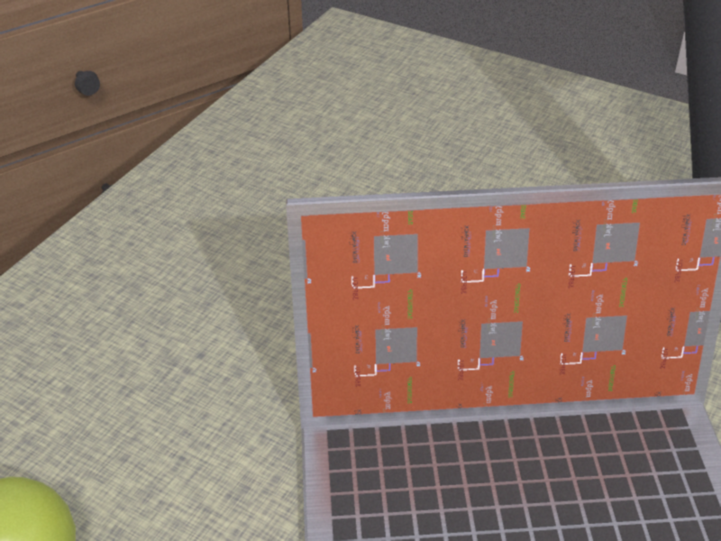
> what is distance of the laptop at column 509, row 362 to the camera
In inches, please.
28.3
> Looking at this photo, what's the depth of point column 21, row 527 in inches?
23.9
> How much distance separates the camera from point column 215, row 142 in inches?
40.3
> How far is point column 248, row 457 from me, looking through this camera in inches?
28.8
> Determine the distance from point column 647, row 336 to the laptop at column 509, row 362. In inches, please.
3.9
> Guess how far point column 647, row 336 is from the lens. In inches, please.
28.1
